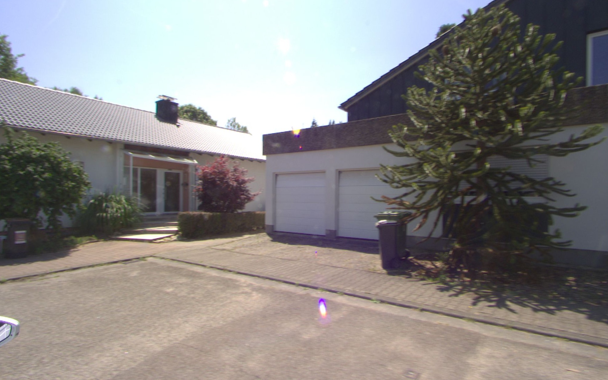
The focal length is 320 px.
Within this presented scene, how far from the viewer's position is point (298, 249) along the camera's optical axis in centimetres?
892

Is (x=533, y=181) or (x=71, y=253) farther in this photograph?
(x=71, y=253)

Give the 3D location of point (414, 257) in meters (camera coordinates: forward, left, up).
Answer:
(7.69, -2.65, -1.55)

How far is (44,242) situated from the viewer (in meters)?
8.78

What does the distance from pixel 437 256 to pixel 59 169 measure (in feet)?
33.0

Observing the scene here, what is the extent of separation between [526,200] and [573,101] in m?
2.17

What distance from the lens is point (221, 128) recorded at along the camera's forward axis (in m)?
24.1

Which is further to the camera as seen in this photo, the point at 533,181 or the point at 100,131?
the point at 100,131

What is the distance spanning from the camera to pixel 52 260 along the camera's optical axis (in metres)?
7.58

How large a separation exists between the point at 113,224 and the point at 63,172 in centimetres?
327

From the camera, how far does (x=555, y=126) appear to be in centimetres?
632

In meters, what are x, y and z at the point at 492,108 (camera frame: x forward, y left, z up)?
(6.40, -3.73, 1.54)

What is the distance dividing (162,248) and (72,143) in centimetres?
631

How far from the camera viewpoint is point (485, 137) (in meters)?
5.90

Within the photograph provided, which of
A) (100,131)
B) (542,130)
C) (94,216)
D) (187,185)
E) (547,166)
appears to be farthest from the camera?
(187,185)

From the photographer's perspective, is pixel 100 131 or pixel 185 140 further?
pixel 185 140

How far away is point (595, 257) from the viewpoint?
6.62 m

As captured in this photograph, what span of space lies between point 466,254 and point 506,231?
84 centimetres

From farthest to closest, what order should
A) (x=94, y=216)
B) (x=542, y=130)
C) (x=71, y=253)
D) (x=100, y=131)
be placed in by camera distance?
(x=100, y=131) > (x=94, y=216) > (x=71, y=253) > (x=542, y=130)

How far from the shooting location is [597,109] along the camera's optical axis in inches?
258

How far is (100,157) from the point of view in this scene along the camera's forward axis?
43.0 ft

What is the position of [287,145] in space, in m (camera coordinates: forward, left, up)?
(11.50, 0.59, 1.51)

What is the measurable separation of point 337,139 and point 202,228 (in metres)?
5.95
